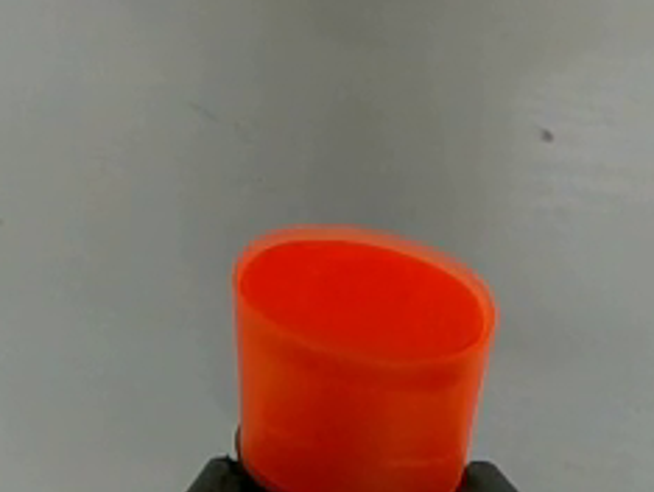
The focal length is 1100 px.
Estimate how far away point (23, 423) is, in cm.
26.7
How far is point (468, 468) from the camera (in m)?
0.14
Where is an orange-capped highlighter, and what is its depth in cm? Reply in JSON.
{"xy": [364, 328], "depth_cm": 11.5}
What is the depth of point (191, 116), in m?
0.21
